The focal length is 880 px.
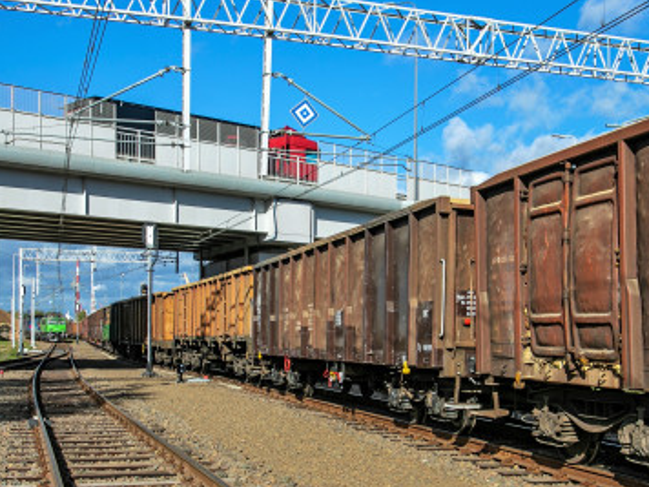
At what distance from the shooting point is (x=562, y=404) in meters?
9.55

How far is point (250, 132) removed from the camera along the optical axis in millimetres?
35614

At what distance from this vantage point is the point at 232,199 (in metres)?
33.9

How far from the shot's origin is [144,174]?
30.8 meters

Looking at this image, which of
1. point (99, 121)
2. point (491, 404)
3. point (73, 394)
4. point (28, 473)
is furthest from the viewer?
point (99, 121)

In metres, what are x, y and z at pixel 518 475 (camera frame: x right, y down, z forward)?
(2.16, 2.57, 9.57)

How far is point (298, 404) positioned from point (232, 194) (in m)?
15.7

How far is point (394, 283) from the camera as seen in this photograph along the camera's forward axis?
13741 millimetres

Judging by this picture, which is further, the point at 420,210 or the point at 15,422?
the point at 15,422

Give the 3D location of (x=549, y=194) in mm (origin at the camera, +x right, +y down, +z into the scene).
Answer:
(2465, -538, 9473)

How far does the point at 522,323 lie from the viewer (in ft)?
32.3

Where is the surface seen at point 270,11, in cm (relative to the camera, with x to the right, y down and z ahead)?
(-182, -799, 3077)

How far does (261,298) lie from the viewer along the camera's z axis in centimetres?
2285

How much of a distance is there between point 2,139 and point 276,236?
10.4 metres

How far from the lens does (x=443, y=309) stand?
1183 cm

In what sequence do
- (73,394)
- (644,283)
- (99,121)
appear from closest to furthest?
(644,283) < (73,394) < (99,121)

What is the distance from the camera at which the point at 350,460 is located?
11.0 metres

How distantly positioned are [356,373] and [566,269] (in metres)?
8.13

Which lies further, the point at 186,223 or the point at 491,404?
the point at 186,223

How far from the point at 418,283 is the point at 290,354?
7599 millimetres

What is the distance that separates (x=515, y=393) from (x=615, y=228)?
3371 millimetres

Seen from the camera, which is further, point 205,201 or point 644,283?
point 205,201

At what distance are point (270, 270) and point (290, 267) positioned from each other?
6.23ft
